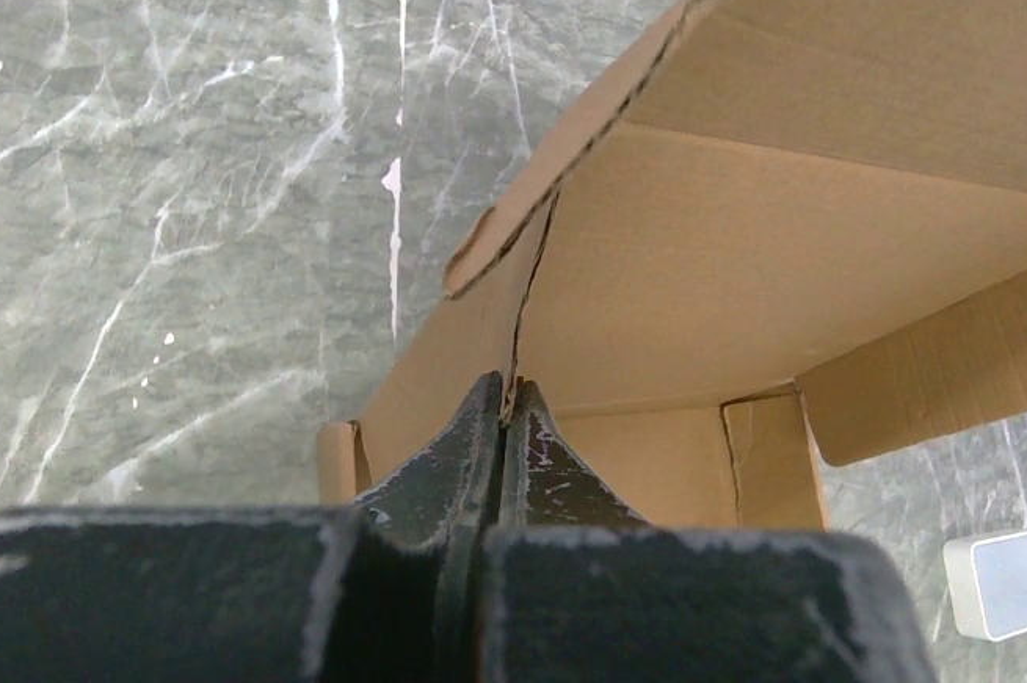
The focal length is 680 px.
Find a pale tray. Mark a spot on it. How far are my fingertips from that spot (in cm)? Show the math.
Where the fingertips would meet: at (512, 391), depth: about 14.9 cm
Pale tray: at (1001, 581), depth: about 51.2 cm
Ahead = object depth - fingertip depth = 51.2 - 14.9 = 36.3 cm
Right of the fingertips: about 35.8 cm
Down from the fingertips: about 19.0 cm
Straight-line distance = sqrt(ahead^2 + right^2 + down^2) = sqrt(36.3^2 + 35.8^2 + 19.0^2) = 54.4 cm
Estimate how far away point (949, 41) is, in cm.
12.0
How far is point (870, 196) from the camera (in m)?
0.178
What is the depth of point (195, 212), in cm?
31.1
